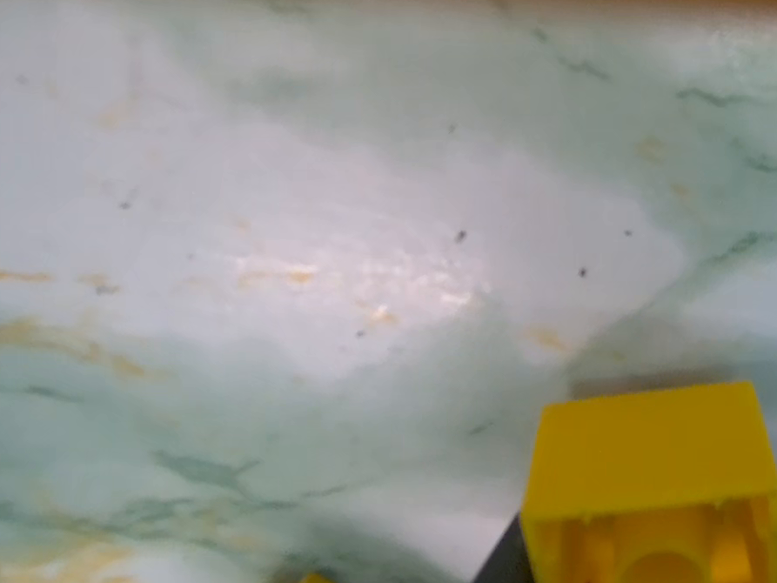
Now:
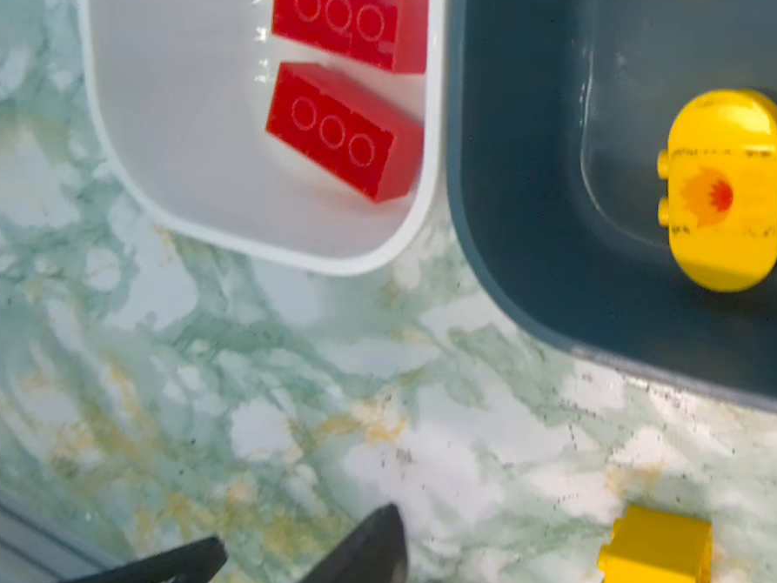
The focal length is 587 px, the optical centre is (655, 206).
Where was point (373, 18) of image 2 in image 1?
out of view
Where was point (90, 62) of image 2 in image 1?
out of view
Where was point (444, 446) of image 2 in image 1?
out of view
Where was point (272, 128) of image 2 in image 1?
out of view
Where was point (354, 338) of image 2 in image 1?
out of view
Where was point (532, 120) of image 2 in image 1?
out of view
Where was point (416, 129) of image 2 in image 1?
out of view
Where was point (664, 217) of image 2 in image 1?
out of view
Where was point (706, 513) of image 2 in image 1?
out of view
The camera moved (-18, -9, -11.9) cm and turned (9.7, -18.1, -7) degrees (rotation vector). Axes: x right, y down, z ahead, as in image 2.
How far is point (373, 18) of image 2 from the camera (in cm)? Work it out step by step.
Same point in image 1: out of view, so can't triangulate
Estimated depth ≈ 23.5 cm
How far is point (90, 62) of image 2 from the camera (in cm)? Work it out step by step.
Same point in image 1: out of view, so can't triangulate
Estimated depth ≈ 22.7 cm
